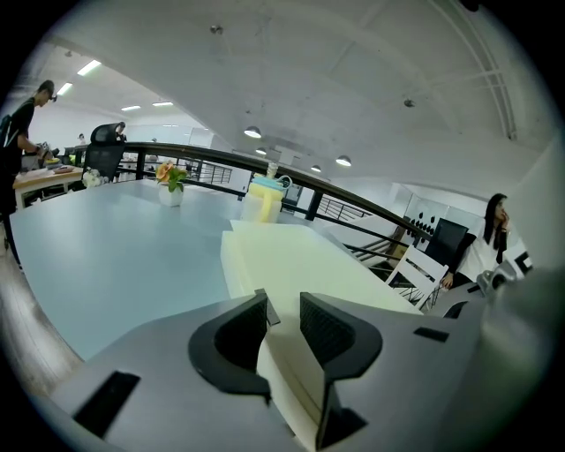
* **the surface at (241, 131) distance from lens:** 485 cm.
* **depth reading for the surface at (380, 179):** 374 cm.
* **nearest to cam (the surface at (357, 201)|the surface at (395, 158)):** The surface at (357, 201).
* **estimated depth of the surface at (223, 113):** 327 cm.
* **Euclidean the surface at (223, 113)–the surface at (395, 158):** 533 cm.
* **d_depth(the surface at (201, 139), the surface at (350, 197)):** 344 cm.
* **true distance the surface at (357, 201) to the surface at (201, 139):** 615 cm.
